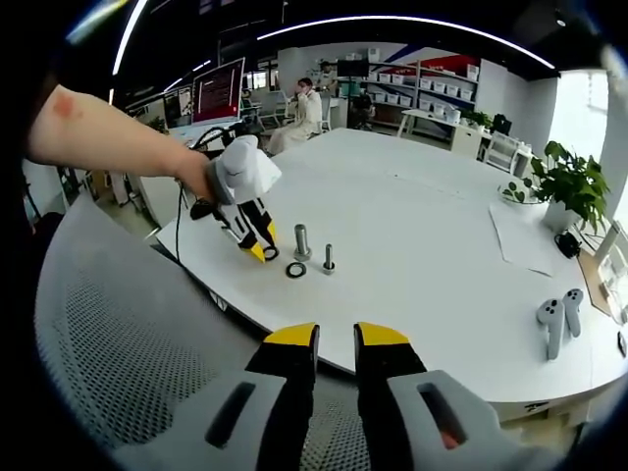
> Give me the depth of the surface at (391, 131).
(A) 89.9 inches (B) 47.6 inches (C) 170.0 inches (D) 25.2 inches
C
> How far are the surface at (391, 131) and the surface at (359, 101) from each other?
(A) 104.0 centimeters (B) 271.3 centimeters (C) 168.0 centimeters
A
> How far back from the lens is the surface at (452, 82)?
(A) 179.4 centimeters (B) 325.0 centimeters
B
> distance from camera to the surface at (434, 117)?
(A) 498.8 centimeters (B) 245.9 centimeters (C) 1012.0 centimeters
B
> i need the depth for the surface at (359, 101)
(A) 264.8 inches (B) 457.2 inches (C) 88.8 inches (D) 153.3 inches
D
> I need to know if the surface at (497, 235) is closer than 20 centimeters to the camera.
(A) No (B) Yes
A
